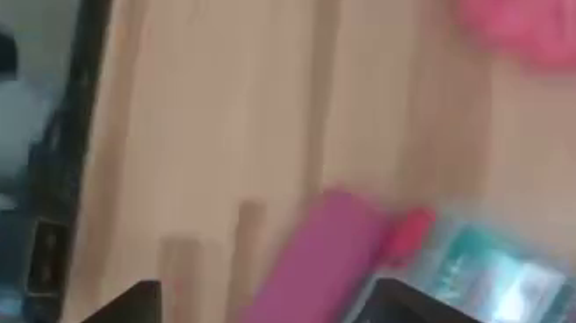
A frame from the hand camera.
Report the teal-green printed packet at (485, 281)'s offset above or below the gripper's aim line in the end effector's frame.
Down 72 millimeters.
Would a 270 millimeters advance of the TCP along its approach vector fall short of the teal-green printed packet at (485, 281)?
Nope.
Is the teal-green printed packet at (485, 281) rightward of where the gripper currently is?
Yep.
